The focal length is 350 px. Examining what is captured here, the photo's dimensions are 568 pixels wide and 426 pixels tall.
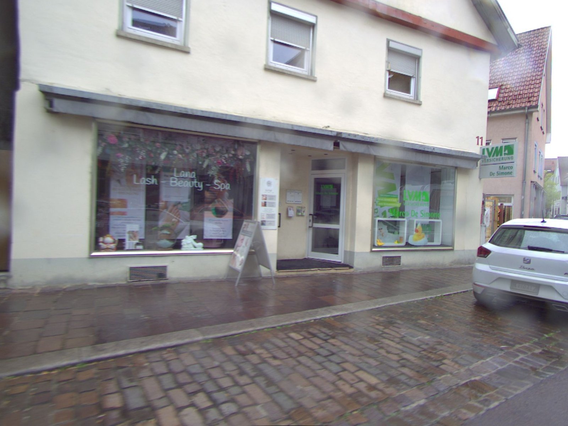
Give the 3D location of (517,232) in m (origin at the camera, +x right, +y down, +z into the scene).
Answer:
(3.51, 0.28, 5.16)

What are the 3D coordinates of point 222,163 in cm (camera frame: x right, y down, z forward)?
(-129, -99, 739)

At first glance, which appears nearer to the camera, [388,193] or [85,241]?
[85,241]

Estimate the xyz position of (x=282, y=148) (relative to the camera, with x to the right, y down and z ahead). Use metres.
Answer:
(-0.05, -1.45, 8.26)

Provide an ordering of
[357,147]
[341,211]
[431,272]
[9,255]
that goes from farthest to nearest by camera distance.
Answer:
[431,272] > [341,211] > [357,147] > [9,255]

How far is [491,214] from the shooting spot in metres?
14.7

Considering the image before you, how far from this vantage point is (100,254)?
19.2ft

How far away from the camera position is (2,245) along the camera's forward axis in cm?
551

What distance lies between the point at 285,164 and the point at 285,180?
38 centimetres

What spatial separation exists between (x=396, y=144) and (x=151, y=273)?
596 centimetres

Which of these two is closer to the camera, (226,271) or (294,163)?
(226,271)

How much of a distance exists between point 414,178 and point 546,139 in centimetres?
2063

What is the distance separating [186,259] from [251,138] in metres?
2.56

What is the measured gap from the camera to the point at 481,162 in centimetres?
955

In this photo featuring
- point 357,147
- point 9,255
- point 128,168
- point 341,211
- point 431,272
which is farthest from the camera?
point 431,272

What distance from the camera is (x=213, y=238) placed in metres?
7.43

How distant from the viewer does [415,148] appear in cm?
845

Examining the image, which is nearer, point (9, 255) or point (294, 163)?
point (9, 255)

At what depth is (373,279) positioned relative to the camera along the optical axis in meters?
8.15

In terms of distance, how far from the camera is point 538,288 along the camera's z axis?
189 inches

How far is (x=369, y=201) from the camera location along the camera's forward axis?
8132mm

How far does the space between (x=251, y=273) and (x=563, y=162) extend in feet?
248

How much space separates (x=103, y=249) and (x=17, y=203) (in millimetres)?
1346
